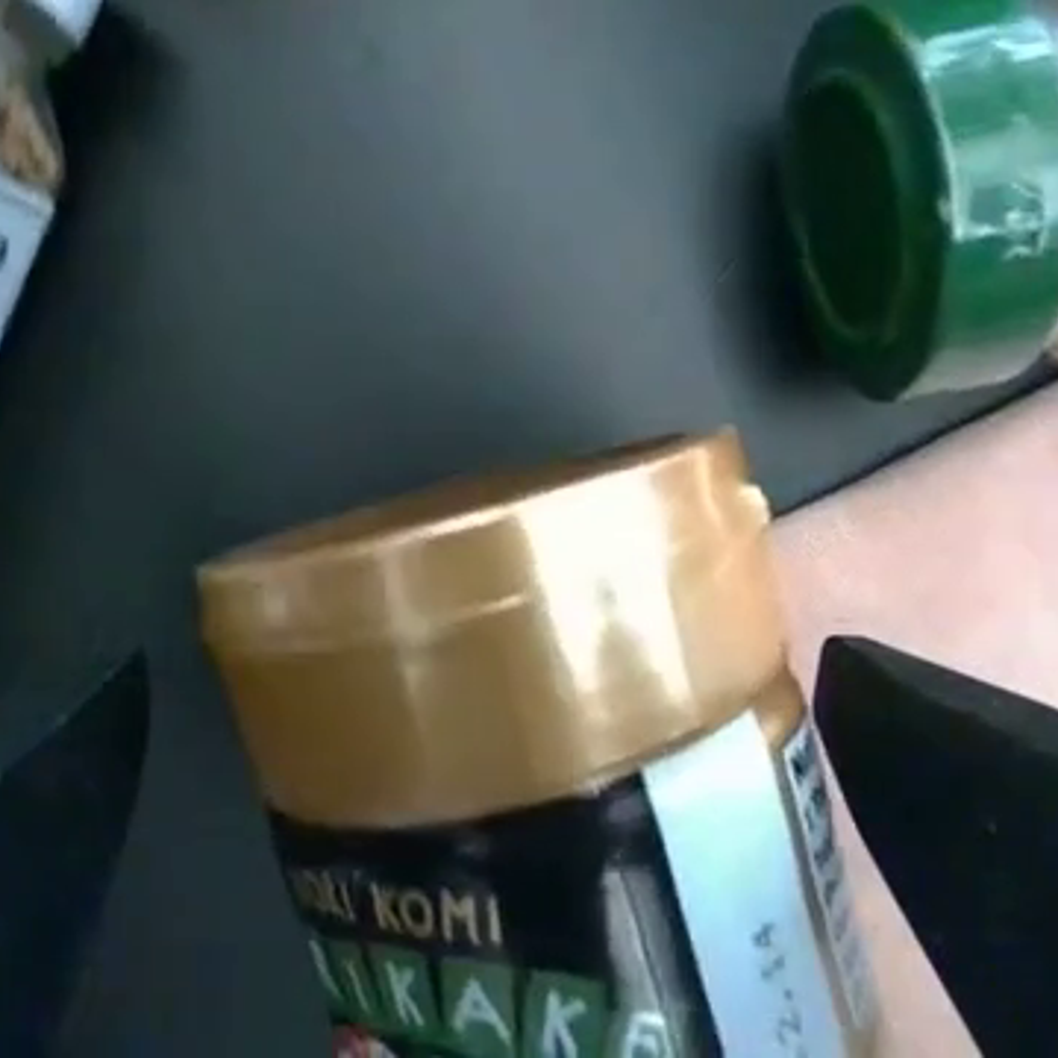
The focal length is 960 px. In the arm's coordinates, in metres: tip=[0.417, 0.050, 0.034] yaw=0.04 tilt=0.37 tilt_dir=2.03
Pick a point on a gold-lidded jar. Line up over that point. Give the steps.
Gold-lidded jar: pixel (556, 768)
Spot straight below the gripper: (480, 692)
Error right in the picture ~ 0.008 m
Error up in the picture ~ 0.000 m
Picture right, in the arm's axes = (cos(yaw), sin(yaw)) = (cos(0.04), sin(0.04)) = (0.999, 0.040)
Picture up, in the arm's axes = (-sin(yaw), cos(yaw)) = (-0.040, 0.999)
Move = error right * picture right + error up * picture up = 0.008 * (0.999, 0.040) + 0.000 * (-0.040, 0.999) = (0.008, 0.000) m
Target = tip + move = (0.417, 0.050) + (0.008, 0.000) = (0.425, 0.050) m
Length of the move = sqrt(0.008**2 + 0.000**2) = 0.008 m
Lined up before the move (within 0.02 m)? 0.008 < 0.02, so yes
